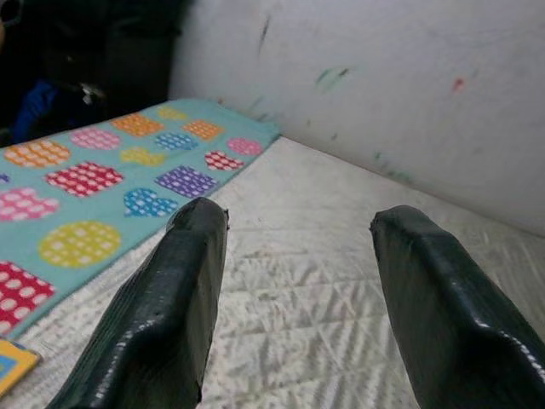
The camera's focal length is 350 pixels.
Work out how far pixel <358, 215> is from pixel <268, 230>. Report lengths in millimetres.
About 300 mm.
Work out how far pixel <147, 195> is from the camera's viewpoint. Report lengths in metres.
About 0.806 m.
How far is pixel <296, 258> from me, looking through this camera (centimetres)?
About 74.9 cm.
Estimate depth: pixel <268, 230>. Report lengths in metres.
About 0.812 m.
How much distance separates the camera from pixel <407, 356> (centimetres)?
About 7.9 cm.
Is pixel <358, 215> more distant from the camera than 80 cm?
Yes.
